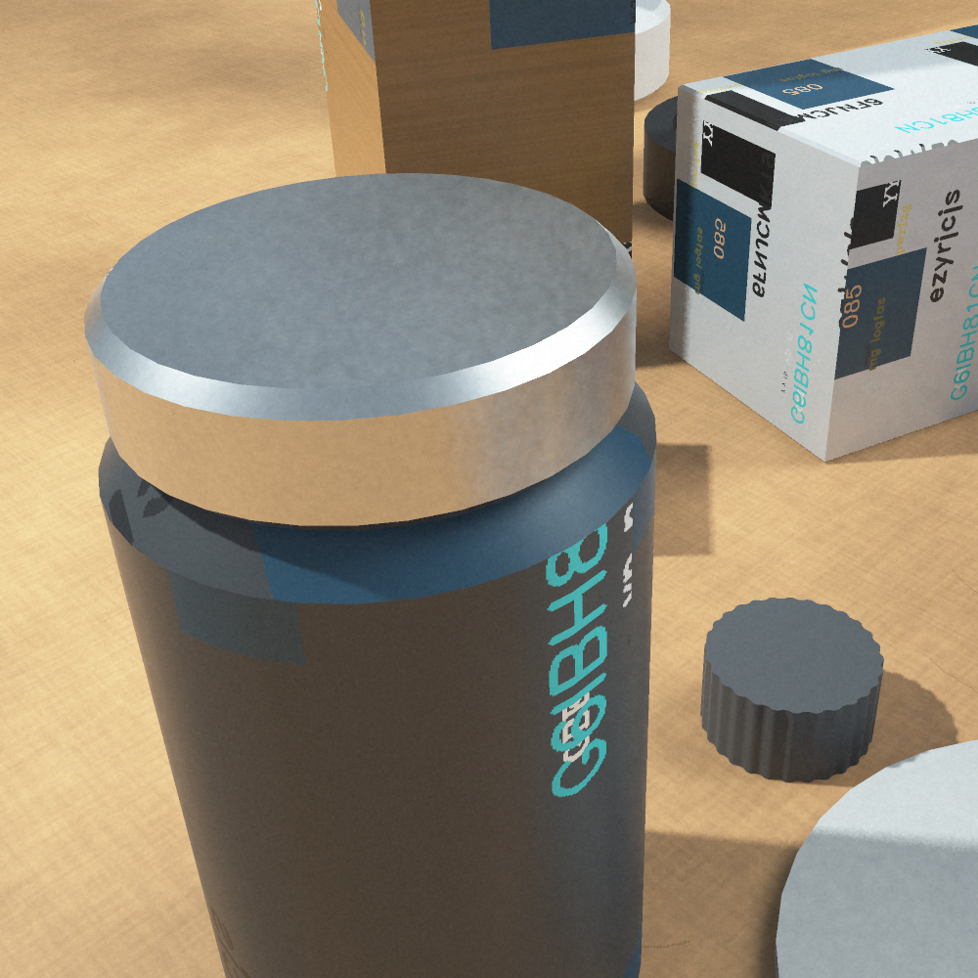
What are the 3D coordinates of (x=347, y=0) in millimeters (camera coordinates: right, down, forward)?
(-35, -121, 315)

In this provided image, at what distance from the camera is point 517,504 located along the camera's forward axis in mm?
121

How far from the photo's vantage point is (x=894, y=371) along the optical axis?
0.30m

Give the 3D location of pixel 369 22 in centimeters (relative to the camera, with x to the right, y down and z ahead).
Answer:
(-2.7, -10.6, 29.1)

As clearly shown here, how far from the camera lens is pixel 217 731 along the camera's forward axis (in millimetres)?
133

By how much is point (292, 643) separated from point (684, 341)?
244 millimetres

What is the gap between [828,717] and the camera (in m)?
0.21

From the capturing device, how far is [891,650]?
24.9cm

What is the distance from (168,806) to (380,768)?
110 mm

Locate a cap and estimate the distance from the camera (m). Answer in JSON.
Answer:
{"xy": [790, 689], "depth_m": 0.218}

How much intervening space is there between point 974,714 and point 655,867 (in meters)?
0.07

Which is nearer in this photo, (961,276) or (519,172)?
(961,276)

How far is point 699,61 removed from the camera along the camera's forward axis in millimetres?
591

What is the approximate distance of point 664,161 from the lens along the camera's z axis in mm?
428

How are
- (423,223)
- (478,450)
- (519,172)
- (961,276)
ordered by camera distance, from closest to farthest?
(478,450)
(423,223)
(961,276)
(519,172)

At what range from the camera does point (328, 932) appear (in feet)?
0.47

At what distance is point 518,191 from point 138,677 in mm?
148

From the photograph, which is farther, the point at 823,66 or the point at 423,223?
the point at 823,66
